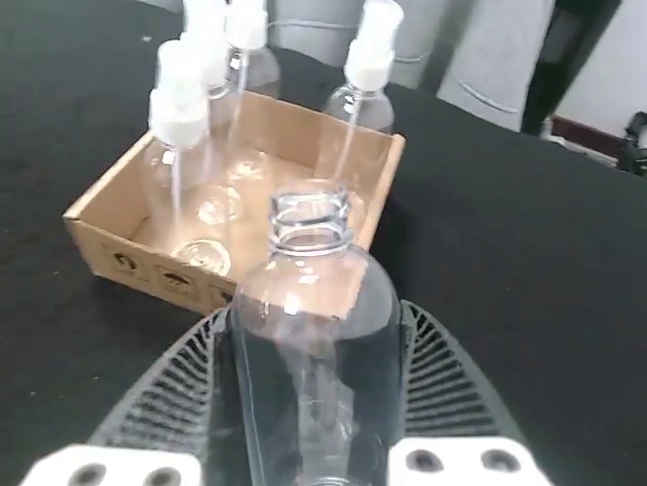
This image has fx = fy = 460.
From the look of it, the spot at column 85, row 165 is 326 millimeters from the camera.
The z-distance from the camera to the spot at column 452, row 402 is 92 millimeters.
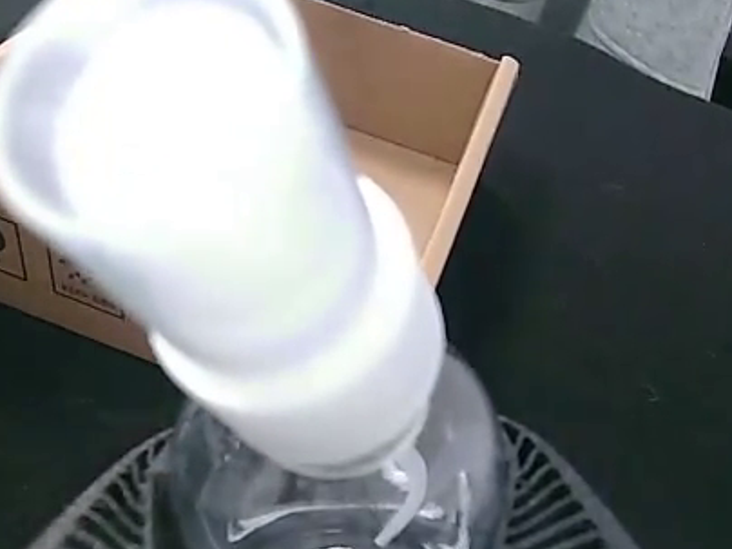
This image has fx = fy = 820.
From the look of it, the box at column 457, row 109 is 318 millimeters from the camera.
The z-distance from the camera to the spot at column 716, row 299 is 304 millimeters.
